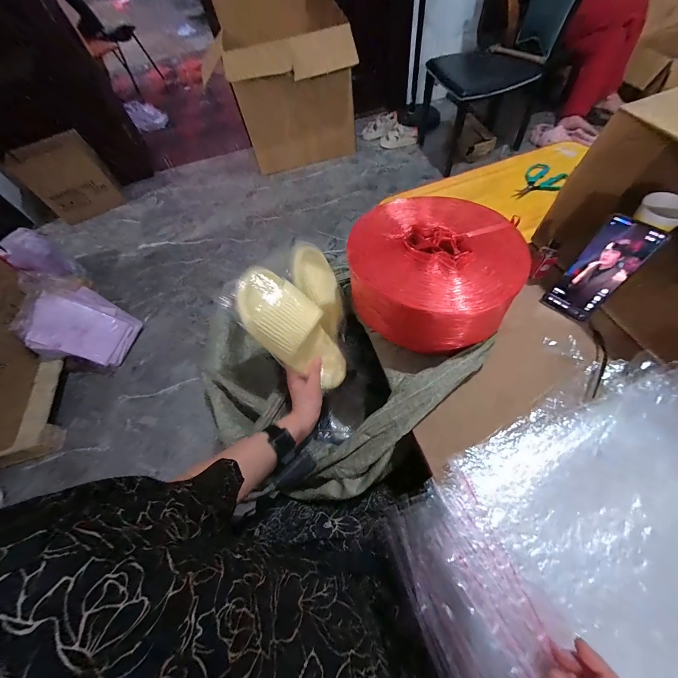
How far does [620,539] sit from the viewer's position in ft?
1.158

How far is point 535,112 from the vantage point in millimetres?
1988

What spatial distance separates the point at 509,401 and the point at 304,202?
1931 mm

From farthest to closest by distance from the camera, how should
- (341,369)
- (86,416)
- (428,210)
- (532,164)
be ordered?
1. (86,416)
2. (532,164)
3. (341,369)
4. (428,210)

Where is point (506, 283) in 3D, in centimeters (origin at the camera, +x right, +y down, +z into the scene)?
(23.9, -8.0, 41.7)

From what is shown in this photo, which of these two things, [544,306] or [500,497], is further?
[544,306]

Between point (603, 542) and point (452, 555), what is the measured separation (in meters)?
0.179

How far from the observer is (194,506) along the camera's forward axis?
8.72 inches

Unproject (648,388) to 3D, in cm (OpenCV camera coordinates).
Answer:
(44.2, 7.1, 41.8)

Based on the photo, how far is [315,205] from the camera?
6.705 feet

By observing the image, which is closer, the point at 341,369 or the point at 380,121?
the point at 341,369

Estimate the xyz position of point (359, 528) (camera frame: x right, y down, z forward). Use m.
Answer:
(0.033, 0.313, 0.483)

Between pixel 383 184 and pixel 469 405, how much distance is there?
184.0cm

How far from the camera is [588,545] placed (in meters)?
0.354

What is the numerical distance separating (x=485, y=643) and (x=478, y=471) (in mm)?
177

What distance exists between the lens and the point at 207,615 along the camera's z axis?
0.167 metres

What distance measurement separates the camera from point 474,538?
36.7 cm

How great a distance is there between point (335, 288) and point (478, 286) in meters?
0.282

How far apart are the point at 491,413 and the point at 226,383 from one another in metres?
0.531

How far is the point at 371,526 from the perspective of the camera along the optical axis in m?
0.488

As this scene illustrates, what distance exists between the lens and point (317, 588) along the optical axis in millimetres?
225

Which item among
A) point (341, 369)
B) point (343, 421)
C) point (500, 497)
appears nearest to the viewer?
point (500, 497)
